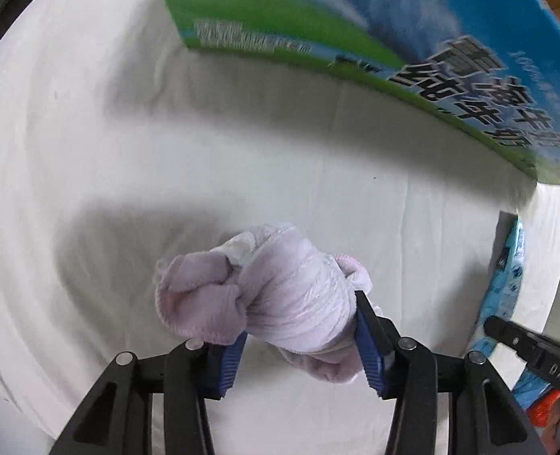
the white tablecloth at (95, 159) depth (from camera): 0.124 m
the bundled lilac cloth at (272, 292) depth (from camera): 0.090 m
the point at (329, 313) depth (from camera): 0.097 m
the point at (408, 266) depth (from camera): 0.162 m
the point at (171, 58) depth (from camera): 0.124 m
